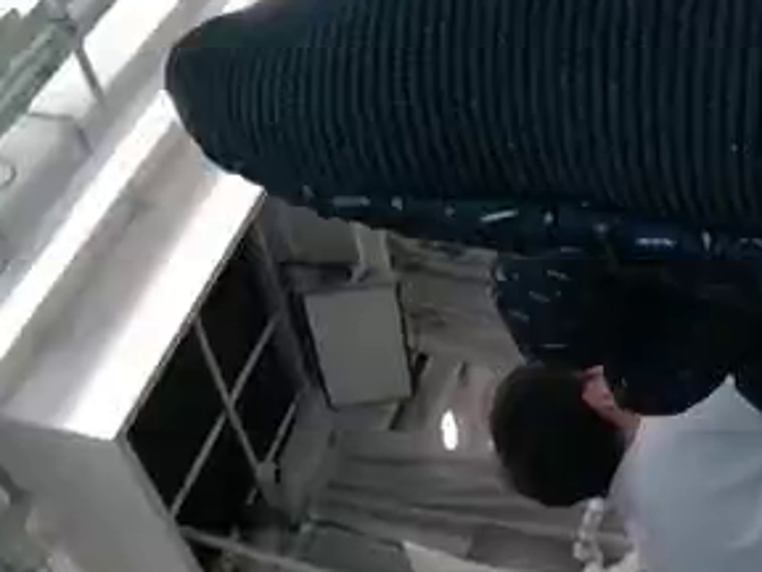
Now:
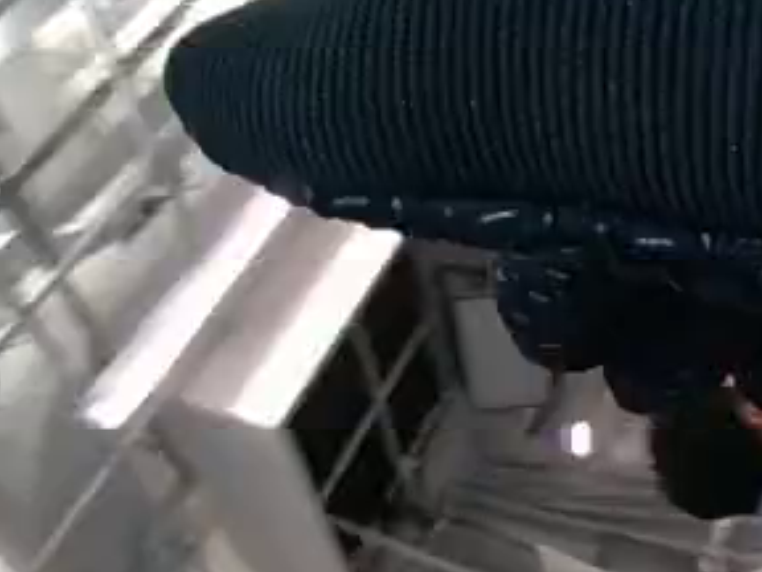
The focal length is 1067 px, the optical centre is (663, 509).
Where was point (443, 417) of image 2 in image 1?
[299, 417]
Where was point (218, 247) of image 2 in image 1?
[34, 253]
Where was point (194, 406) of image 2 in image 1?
[21, 421]
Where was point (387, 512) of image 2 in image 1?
[246, 519]
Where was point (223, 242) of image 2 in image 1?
[39, 247]
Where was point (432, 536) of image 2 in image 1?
[297, 540]
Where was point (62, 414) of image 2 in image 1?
out of view
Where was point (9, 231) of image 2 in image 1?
out of view
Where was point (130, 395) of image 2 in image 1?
out of view
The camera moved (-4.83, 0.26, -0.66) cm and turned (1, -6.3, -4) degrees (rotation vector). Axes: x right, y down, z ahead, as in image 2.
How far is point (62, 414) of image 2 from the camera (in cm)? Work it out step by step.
Same point in image 1: out of view, so can't triangulate
Depth by eye ≈ 262.9 cm
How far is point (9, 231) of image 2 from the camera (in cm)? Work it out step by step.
Same point in image 1: out of view, so can't triangulate
Depth by eye ≈ 245.0 cm
